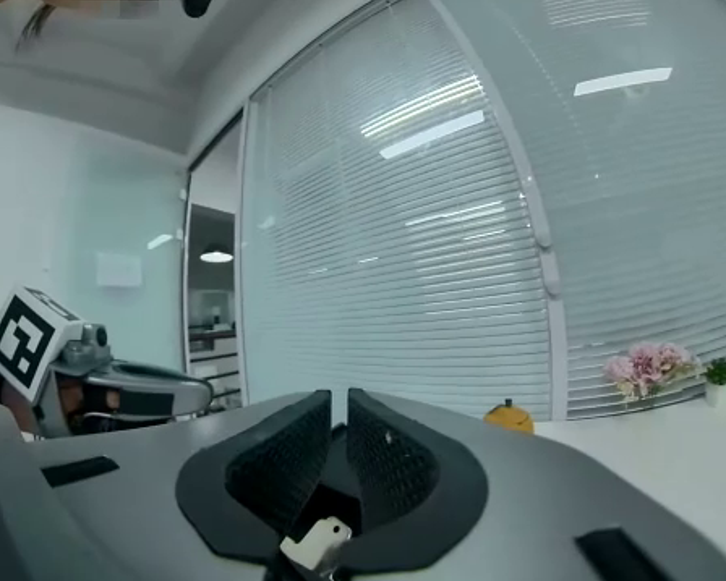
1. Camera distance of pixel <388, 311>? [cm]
64.4 centimeters
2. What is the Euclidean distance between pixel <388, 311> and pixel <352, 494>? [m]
0.448 meters
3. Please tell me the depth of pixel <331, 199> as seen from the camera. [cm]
76.1 centimeters
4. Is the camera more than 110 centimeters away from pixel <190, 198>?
yes
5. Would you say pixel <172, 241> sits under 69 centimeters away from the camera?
no
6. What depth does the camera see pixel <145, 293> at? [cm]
128.5 centimeters
